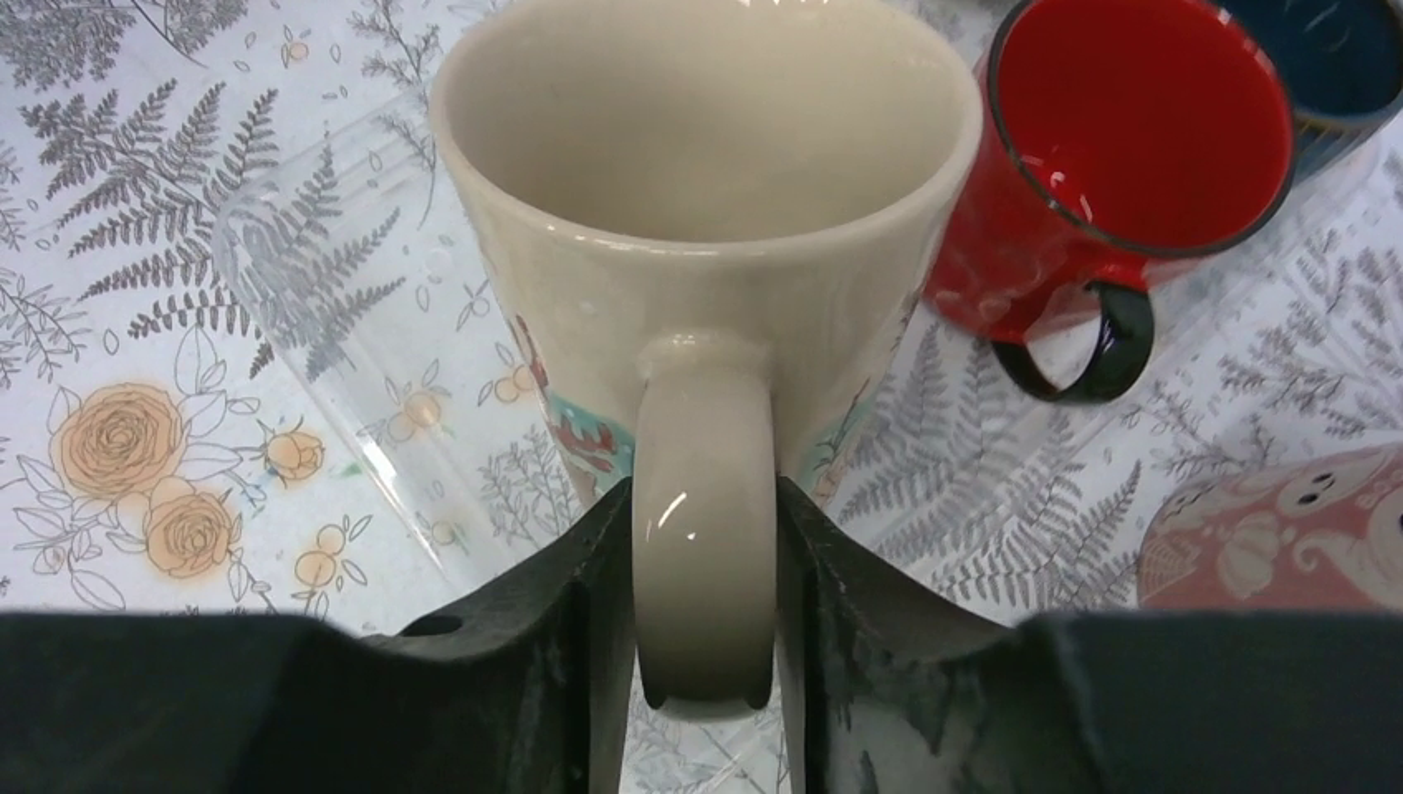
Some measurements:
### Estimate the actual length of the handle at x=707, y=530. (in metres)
0.054 meters

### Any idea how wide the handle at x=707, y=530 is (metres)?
0.019 meters

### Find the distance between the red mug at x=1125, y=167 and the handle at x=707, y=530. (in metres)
0.225 meters

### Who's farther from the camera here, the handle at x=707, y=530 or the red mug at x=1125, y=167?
the red mug

